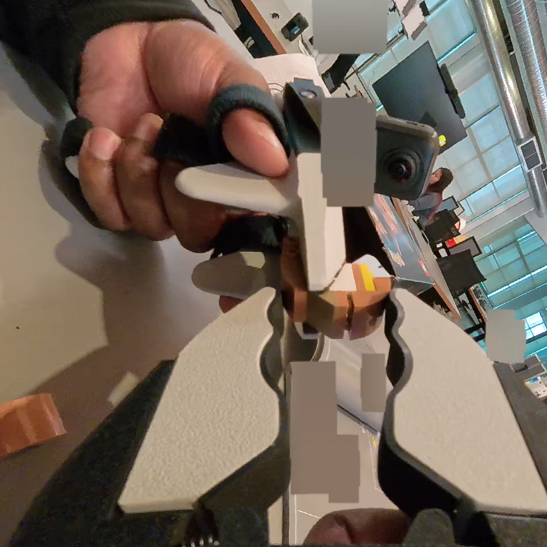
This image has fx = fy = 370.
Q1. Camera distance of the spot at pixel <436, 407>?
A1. 7.2cm

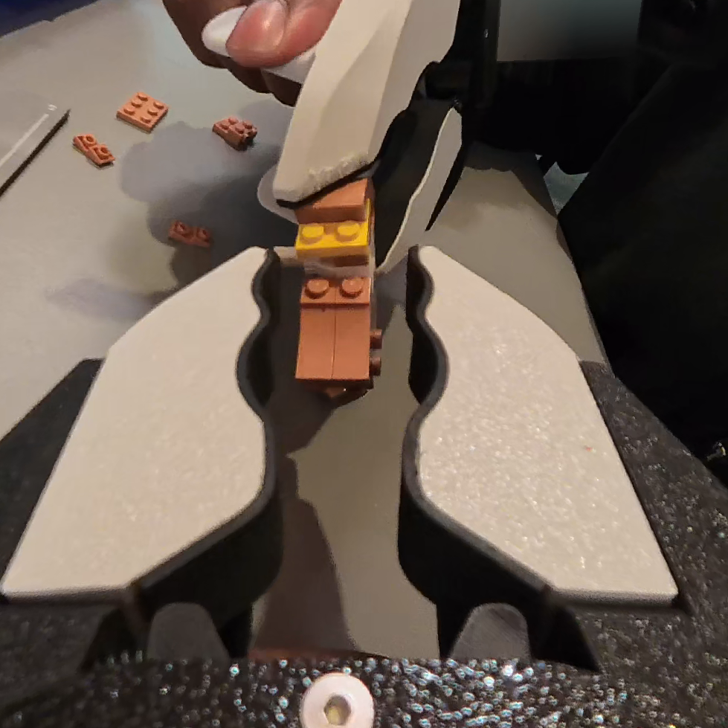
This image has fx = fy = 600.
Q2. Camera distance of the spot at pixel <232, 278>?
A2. 11.1cm

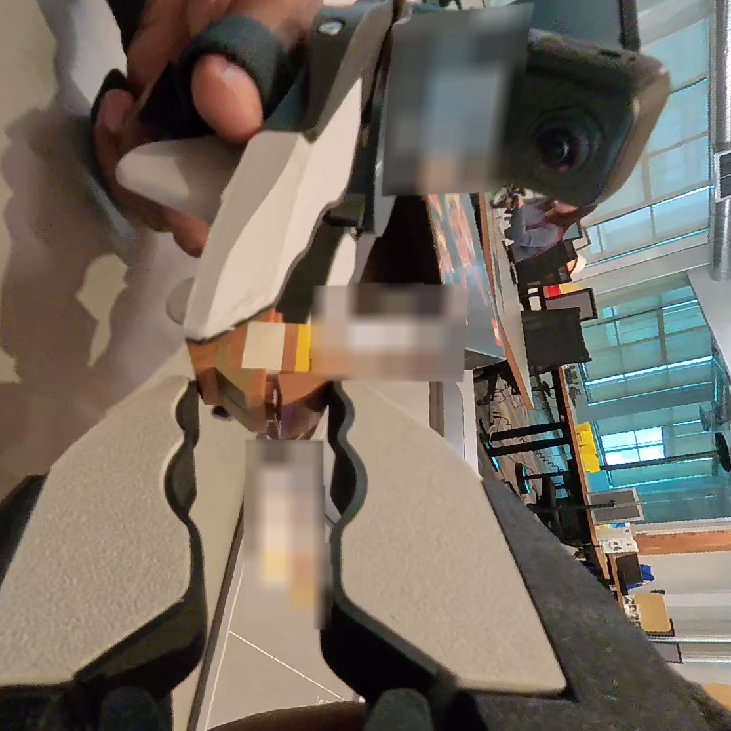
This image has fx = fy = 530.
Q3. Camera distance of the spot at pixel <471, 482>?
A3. 9.7cm

